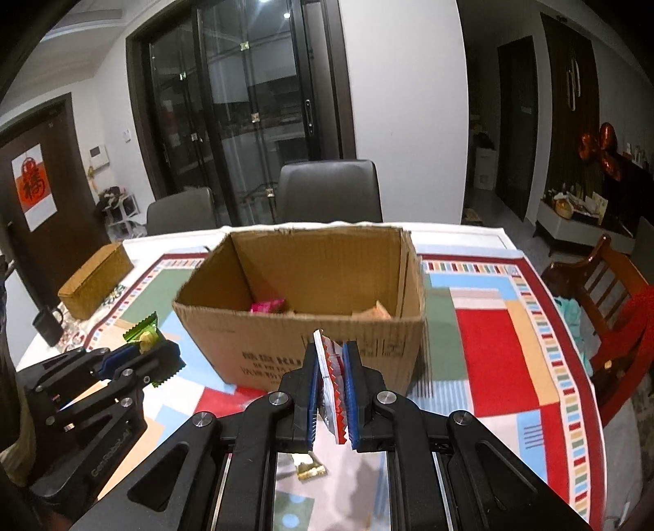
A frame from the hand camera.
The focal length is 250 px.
Operator: What's the depth to the pink wrapper at pixel (x=268, y=305)?
Robot: 353 millimetres
Operator: How far back from the lens is the red-and-white plastic snack packet at pixel (x=332, y=378)?
Robot: 90 millimetres
Operator: Which is nearer to us in this shot, the surface at (x=350, y=91) or the surface at (x=264, y=342)?
Robot: the surface at (x=264, y=342)
Operator: Estimate the camera's range to the surface at (x=133, y=290).
Robot: 517 millimetres
Operator: The open brown cardboard box at pixel (x=286, y=347) is how far from the camera?
Robot: 209 millimetres
Operator: In terms of distance to the camera, which is greater: the patterned multicoloured tablecloth at pixel (x=491, y=335) or the surface at (x=234, y=119)?
Robot: the surface at (x=234, y=119)
Operator: is the surface at (x=232, y=298) nearer to camera compared to the surface at (x=269, y=370)
(yes/no)
Robot: no
